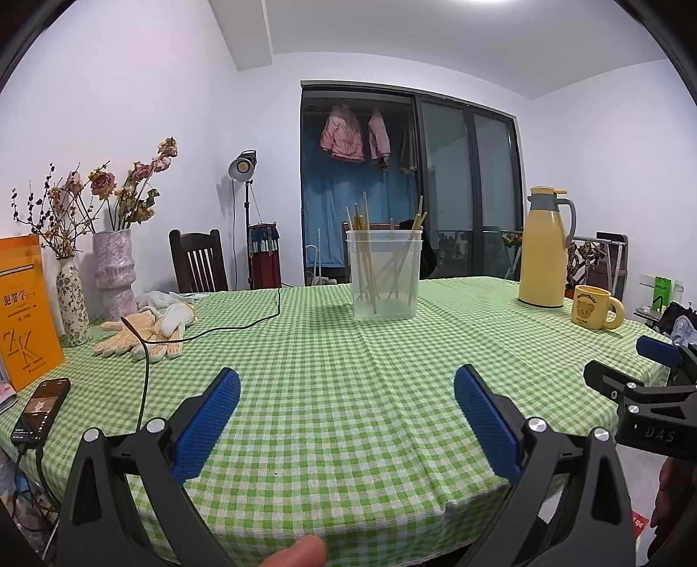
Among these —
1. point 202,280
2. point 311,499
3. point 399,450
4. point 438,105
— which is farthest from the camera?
point 438,105

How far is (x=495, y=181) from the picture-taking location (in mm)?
2344

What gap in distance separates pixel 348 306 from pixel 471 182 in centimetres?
239.0

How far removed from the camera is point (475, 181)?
7.528ft

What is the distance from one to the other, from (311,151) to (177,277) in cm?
281.1

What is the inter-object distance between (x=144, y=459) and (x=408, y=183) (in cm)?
359.8

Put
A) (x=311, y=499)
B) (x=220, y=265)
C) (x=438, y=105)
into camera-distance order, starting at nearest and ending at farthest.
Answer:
(x=311, y=499) < (x=220, y=265) < (x=438, y=105)

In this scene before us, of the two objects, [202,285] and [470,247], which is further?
[470,247]

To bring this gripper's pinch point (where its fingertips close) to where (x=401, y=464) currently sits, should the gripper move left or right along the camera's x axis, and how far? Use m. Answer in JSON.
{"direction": "right", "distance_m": 0.045}

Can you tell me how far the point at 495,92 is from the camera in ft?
6.449

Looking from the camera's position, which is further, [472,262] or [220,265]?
[472,262]

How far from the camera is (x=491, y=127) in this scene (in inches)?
85.77

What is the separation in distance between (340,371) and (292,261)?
6.178 feet

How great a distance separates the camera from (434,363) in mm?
343

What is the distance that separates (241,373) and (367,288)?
0.288 meters

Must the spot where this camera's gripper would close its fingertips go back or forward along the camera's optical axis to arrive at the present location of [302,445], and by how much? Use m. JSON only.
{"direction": "forward", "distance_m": 0.072}

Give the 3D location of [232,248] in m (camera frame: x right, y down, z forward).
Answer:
(-0.852, -0.343, 1.878)

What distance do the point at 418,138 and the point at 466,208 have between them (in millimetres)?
842

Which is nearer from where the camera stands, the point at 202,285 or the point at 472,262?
the point at 202,285

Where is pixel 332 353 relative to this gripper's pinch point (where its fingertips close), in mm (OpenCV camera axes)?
(-18, 53, 257)

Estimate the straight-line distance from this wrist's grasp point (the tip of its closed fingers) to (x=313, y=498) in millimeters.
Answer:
111

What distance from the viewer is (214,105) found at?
4.372 feet

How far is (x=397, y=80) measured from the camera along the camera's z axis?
6.170 feet

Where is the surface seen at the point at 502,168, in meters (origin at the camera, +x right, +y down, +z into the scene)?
(1.707, -1.368, 2.318)

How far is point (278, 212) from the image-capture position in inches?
78.84

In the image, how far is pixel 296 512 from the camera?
0.133m

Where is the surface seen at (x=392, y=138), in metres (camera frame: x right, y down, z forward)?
(0.587, -1.938, 2.908)
